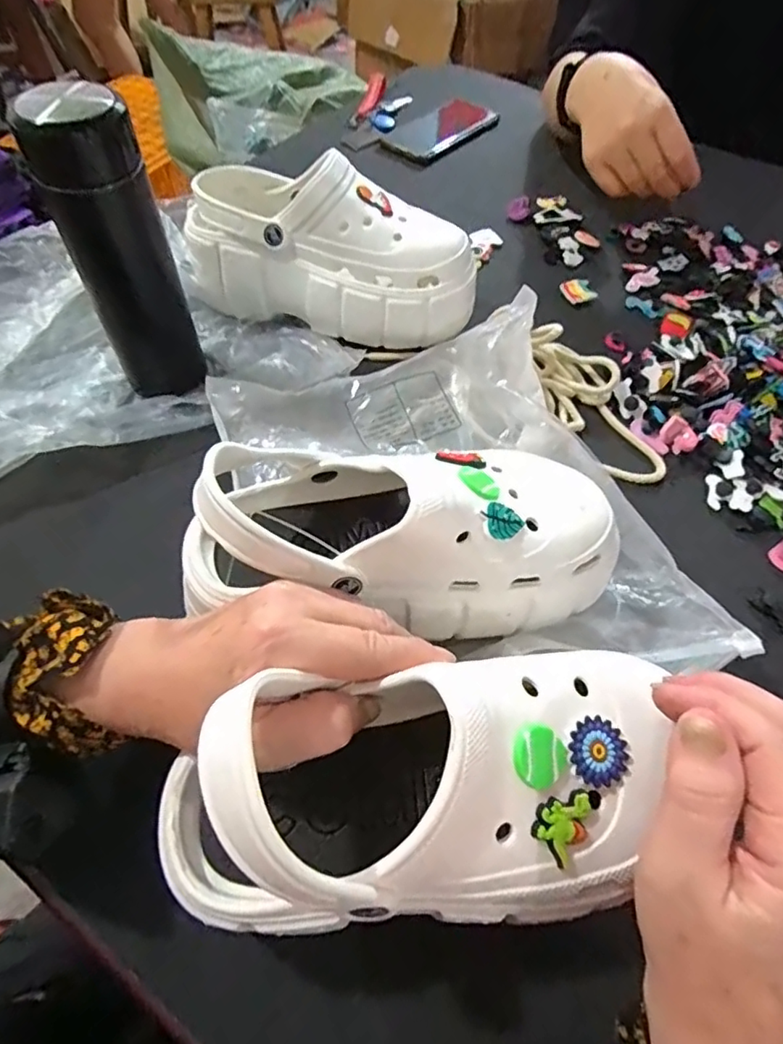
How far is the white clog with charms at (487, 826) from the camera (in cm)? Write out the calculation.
Edge pixels: (161, 802), (665, 778)
Physical size ≈ 19.2 cm
Apparent size = sqrt((665 - 161)^2 + (802 - 778)^2) = 505 px
Focal length ≈ 580 px
Distance = focal length * physical size / apparent size = 580 * 19.2 / 505 = 22.1 cm
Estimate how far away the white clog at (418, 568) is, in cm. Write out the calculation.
Edge pixels: (183, 541), (620, 549)
Physical size ≈ 23.6 cm
Apparent size = sqrt((620 - 183)^2 + (549 - 541)^2) = 437 px
Distance = focal length * physical size / apparent size = 580 * 23.6 / 437 = 31.3 cm
